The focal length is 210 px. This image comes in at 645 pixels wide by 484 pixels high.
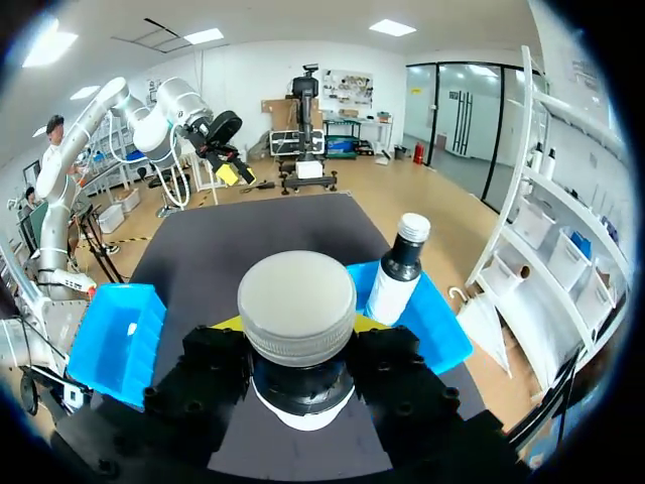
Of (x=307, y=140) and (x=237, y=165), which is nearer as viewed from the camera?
(x=237, y=165)

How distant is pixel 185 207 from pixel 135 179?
2.390 meters

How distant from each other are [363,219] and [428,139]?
13.300 ft

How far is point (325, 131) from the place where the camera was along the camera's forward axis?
3.571m

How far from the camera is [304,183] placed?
2490 mm

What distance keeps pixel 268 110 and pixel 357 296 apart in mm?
4009

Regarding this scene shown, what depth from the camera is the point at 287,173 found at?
2880 millimetres

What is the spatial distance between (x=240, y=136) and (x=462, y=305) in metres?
4.289

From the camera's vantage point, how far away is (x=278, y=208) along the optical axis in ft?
2.229

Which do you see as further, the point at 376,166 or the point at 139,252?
the point at 376,166

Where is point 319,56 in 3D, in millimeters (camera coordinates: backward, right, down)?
(-3034, 187, -3454)

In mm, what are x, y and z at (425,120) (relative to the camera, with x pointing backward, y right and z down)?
(-3394, 2338, -2339)

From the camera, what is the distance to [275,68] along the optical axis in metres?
3.061

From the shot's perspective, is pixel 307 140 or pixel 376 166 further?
pixel 376 166

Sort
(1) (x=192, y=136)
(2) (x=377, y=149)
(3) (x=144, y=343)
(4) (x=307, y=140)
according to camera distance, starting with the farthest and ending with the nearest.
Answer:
1. (2) (x=377, y=149)
2. (4) (x=307, y=140)
3. (1) (x=192, y=136)
4. (3) (x=144, y=343)

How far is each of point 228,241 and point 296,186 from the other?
81.26 inches

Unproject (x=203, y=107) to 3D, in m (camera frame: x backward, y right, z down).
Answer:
(-0.376, -0.244, -0.293)

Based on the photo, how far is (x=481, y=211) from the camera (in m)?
2.274

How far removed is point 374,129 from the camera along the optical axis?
4.028 m

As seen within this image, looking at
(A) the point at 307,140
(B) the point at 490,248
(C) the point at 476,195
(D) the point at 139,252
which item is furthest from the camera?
(C) the point at 476,195

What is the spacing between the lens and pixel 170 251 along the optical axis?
493mm

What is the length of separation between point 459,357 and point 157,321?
49.4 cm

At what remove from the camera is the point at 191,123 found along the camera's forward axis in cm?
36.5
